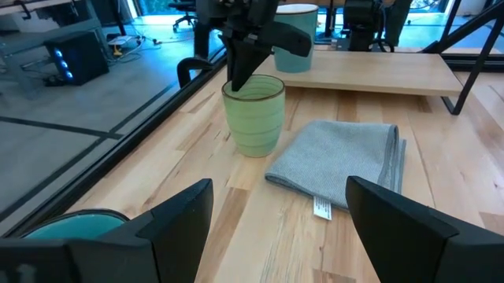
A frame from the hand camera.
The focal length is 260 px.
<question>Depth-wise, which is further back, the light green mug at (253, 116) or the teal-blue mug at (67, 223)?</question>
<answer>The light green mug is farther.</answer>
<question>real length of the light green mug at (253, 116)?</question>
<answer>It comes to about 121 mm.</answer>
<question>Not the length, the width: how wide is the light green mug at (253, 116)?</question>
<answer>Maybe 81 mm.</answer>
